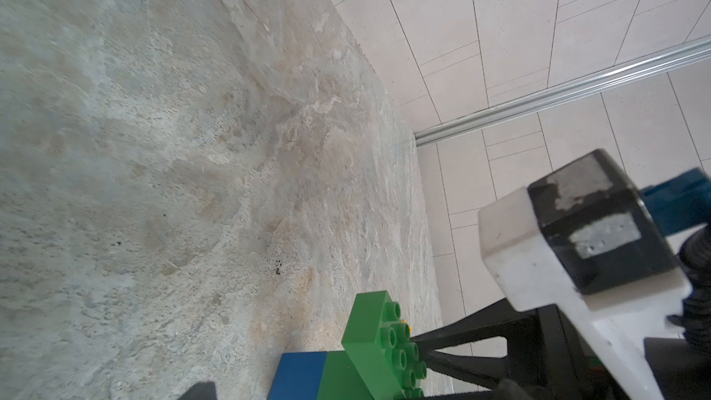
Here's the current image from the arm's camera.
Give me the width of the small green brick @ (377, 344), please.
about 33 millimetres
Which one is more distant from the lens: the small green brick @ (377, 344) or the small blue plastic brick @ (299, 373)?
the small blue plastic brick
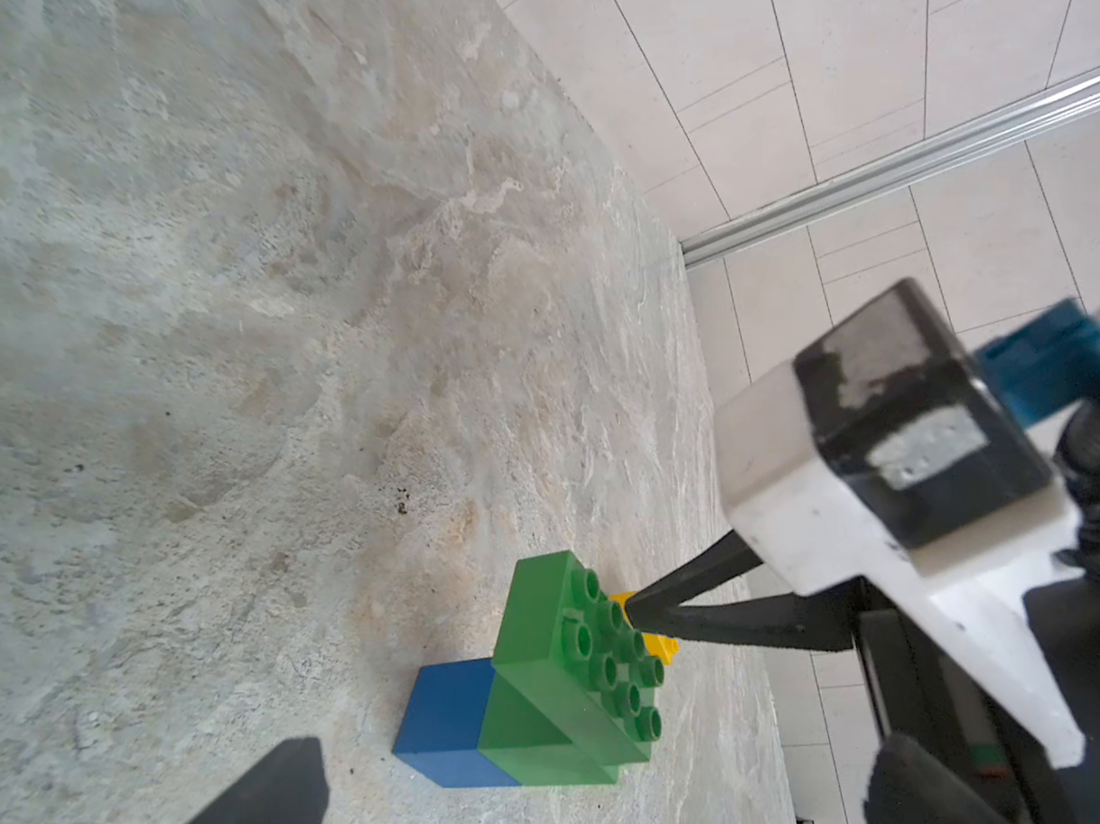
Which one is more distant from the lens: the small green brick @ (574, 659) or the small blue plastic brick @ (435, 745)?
the small blue plastic brick
